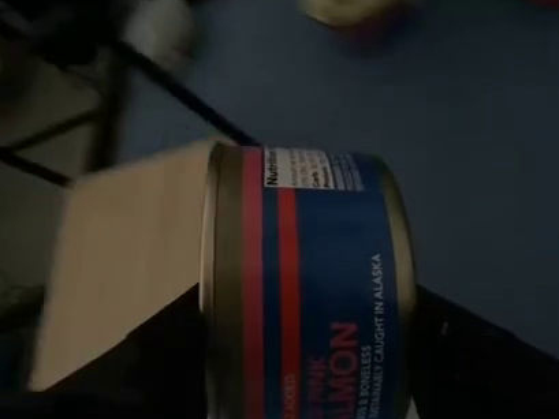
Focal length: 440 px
Operator: Give me the range from the camera to the point at <14, 139>. Answer in centimetres. Just the number.
Robot: 266.5
Operator: Any idea how far the point at <464, 259> is from the point at <58, 341>? Answer in centimetres. Just the number.
Robot: 31.9
Operator: Verify: the point at <58, 341> has smaller depth from the camera than the point at <550, 32>. True or false?
Robot: false
Operator: I'd like the distance from the camera to the point at <211, 275>. Answer in centimetres. Just the number.
Robot: 8.8
Operator: Seen from the camera, which is farther off, the point at <105, 67> or the point at <464, 259>?
Robot: point at <105, 67>
Operator: Distance of the point at <237, 55> from the lens? Answer in centimetres. Just the number.
Robot: 41.1
